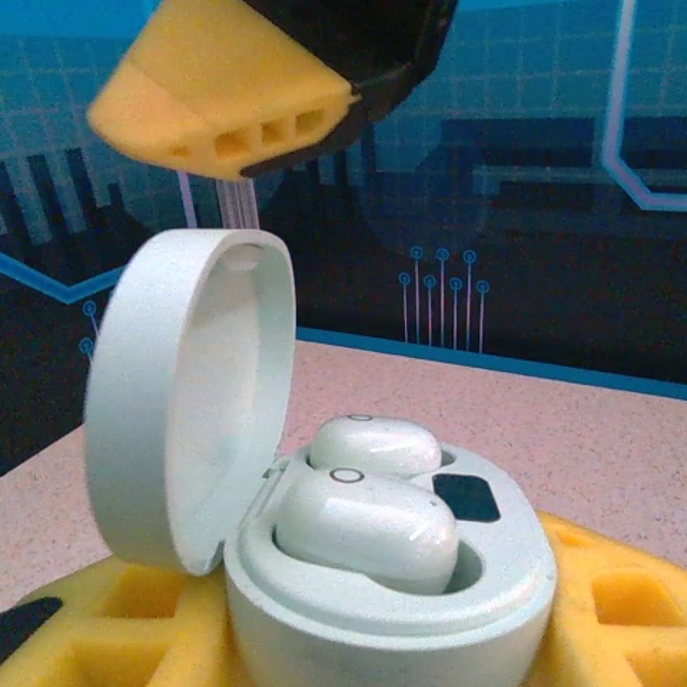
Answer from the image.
How wide is the seated earbud at [384, 528] from the gripper's point of view? Report lengths in centimetres.
1.2 cm
What is the true length of the seated earbud at [384, 528], not its size in pixels? Report lengths in centimetres.
2.1 cm
What's the camera's distance to the seated earbud at [384, 528]? Report lengths in centimetres.
6.3 cm
please estimate depth for the round mint-white plastic charging case at [183, 282]
Report lengths in centimetres.
5.9 cm
